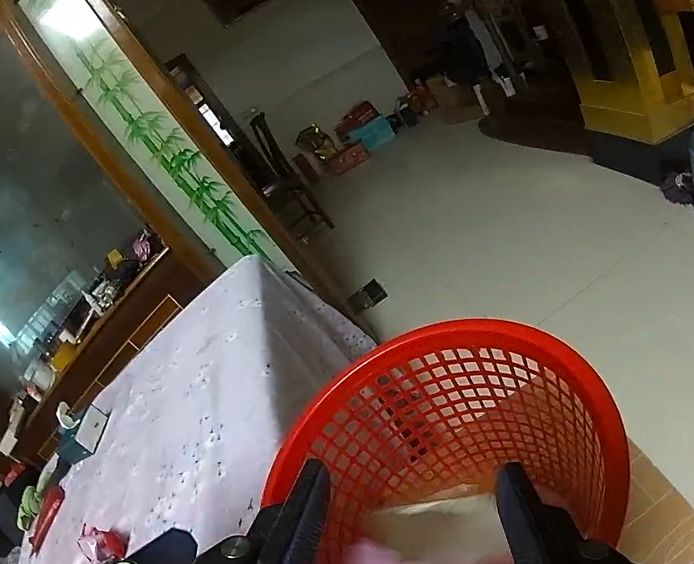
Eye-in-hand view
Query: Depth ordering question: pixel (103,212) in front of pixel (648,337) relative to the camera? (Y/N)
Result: N
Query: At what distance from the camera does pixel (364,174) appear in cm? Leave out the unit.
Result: 365.8
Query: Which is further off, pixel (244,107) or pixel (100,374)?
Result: pixel (244,107)
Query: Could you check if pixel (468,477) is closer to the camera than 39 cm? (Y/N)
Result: Y
